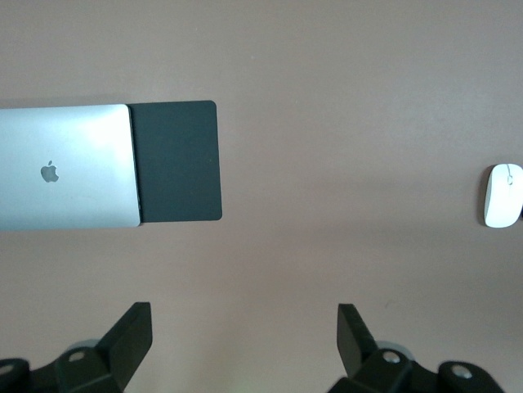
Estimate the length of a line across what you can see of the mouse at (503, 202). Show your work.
True size ≈ 11.0 cm
Opposite edges: (503, 164), (503, 227)
Apparent size = 227 − 164 = 63 px
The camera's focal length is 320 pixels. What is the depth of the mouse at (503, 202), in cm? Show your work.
Depth = focal length × true size ÷ apparent size = 320 × 11.0 ÷ 63 = 55.9 cm
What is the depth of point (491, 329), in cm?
60.4
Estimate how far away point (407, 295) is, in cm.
59.4
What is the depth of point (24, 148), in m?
0.55
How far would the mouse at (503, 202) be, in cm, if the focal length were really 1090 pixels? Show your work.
Depth = focal length × true size ÷ apparent size = 1090 × 11.0 ÷ 63 = 190.3 cm
